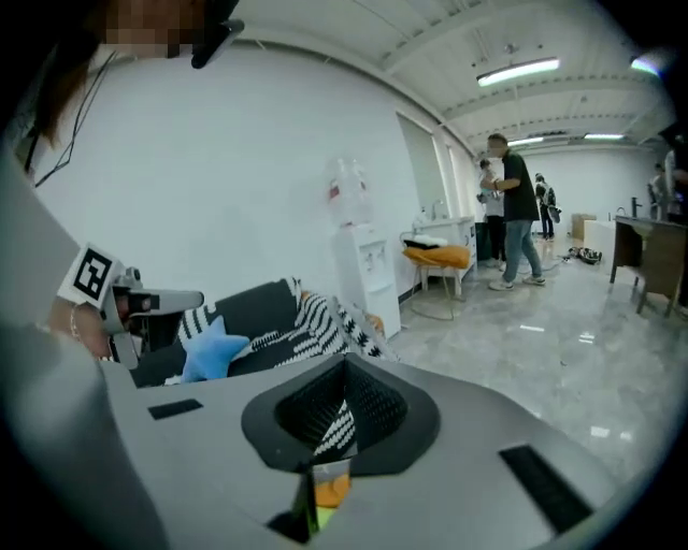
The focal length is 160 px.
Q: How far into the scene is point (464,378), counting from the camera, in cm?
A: 65.4
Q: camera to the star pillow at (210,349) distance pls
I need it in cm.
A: 51.9
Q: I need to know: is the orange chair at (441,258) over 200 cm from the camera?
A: no
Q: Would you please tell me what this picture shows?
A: It shows a fisheye view of a white-walled room with a glossy floor, where a plush star rests on patterned fabric near a gripper and people stand further back.
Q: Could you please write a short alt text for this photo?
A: A wide-angle view from a gripper in a bright room with a water dispenser and several people in the background.
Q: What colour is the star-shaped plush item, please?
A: Light blue
